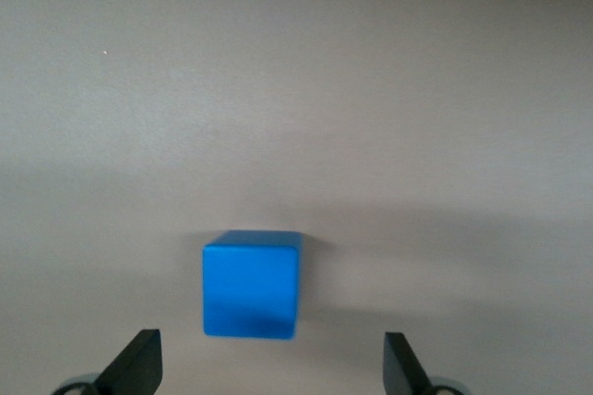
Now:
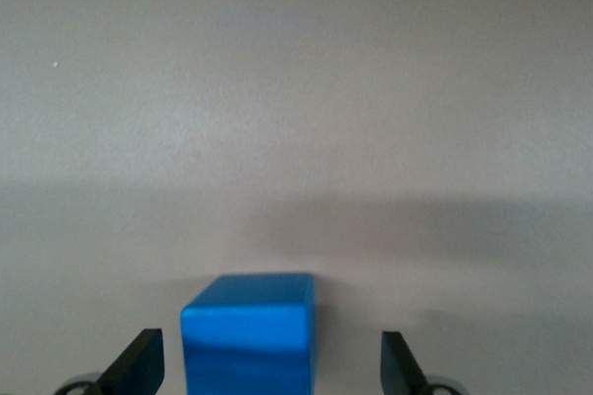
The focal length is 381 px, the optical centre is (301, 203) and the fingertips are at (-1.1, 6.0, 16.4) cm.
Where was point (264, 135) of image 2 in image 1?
[269, 121]
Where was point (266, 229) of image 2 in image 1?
[267, 197]
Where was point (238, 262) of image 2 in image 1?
[244, 220]
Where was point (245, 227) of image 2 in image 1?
[251, 194]
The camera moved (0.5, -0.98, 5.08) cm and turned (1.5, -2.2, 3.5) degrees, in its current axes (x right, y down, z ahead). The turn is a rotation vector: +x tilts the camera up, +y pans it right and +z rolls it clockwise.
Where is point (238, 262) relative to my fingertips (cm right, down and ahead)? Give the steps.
Same point in image 1: (244, 220)
Lens distortion: small
With the camera's turn undone = (244, 220) rotated by (-1.5, 2.2, -3.5) degrees = (260, 233)
Shift in y = 233 - 262 = -29 px
Pixels from centre = 233 - 203 = 30 px
Depth = (focal length * move down - pixels from centre * move ahead) / shift = (381 * (-0.98) - 30 * 5.08) / (-29) = (-373.38 - 152.4) / (-29) = -525.78 / (-29) = 18.1 cm
Right of the camera = (x - centre x) * depth / focal length = (238 - 301) * 18.1 / 381 = -3.0 cm
Down from the camera = (y - centre y) * depth / focal length = (262 - 203) * 18.1 / 381 = 2.8 cm
From the fingertips = (right, down, depth) - fingertips = (-3.0, 2.8, 18.1) - (-1.1, 6.0, 16.4) = (-1.9, -3.2, 1.7) cm
Between the fingers? no
